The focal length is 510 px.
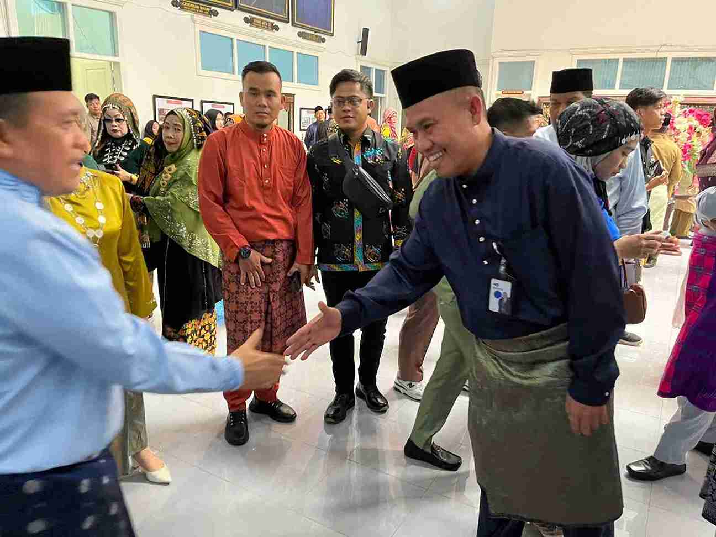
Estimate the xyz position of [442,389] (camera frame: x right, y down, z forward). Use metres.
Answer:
(0.36, 0.52, 2.20)

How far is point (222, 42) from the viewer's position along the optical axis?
9641 mm

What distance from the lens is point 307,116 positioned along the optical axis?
12.0 meters

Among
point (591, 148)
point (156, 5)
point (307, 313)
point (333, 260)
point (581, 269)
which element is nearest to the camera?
point (581, 269)

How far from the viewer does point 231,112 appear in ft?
32.7

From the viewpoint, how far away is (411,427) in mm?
2564

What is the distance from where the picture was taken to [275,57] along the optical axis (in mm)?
11008

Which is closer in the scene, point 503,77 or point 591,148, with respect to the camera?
point 591,148

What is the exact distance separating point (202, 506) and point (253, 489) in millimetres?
209

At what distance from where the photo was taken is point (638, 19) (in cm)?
1108

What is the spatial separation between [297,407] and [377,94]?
13787mm

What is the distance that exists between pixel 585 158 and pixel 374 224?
41.0 inches

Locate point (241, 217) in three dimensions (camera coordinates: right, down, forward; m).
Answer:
(-0.54, -0.23, 2.38)

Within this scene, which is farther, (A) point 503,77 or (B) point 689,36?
(A) point 503,77

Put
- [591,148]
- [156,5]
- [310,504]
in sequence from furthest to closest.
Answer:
[156,5]
[310,504]
[591,148]

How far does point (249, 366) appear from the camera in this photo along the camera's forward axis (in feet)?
3.46

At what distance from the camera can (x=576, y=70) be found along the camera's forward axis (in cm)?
280

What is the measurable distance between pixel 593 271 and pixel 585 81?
215 centimetres

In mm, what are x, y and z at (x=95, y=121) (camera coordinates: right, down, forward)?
(-3182, -1780, 6227)

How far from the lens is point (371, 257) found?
99.2 inches

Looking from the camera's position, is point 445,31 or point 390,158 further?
point 445,31

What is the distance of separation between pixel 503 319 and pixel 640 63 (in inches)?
499

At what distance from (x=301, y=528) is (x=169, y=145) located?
1.96 m
